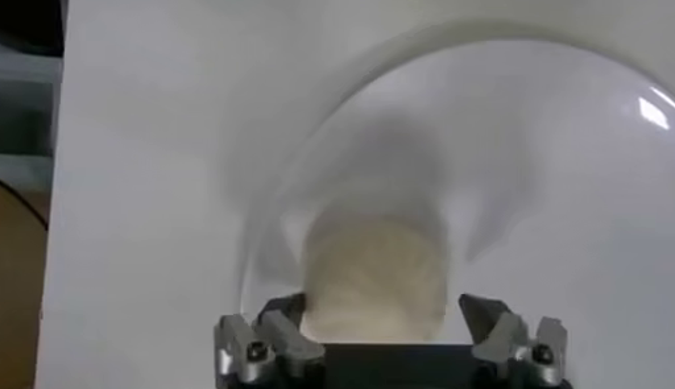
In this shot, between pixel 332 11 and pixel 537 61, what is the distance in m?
0.124

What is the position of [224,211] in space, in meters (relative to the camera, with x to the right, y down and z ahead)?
(-0.064, 0.010, 0.253)

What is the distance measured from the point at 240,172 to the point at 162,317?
93mm

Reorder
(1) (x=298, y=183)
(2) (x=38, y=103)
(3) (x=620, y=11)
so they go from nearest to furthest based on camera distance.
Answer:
(1) (x=298, y=183) → (3) (x=620, y=11) → (2) (x=38, y=103)

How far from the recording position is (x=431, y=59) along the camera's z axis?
0.233 metres

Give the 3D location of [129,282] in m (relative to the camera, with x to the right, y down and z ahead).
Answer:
(-0.116, 0.050, 0.249)

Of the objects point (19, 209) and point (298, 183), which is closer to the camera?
point (298, 183)

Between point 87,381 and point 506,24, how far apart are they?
0.323m

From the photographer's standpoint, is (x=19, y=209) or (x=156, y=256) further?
(x=19, y=209)

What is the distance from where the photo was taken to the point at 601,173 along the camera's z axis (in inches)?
10.01

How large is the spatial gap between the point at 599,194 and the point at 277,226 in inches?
7.67

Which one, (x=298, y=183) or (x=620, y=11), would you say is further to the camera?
(x=620, y=11)

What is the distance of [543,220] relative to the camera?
0.253 metres

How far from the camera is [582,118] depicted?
0.250 m

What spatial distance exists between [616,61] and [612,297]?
151 millimetres

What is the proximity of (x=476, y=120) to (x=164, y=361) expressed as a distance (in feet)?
0.735

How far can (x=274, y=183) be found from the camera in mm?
255

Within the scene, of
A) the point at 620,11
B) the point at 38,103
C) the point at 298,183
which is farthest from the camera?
the point at 38,103

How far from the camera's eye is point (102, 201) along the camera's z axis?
25.0cm

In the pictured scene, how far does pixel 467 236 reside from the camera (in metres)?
0.250

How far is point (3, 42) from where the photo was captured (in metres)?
0.692

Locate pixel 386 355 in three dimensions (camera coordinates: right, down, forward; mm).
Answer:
(18, 59, 156)

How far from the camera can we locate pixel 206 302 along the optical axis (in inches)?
9.82
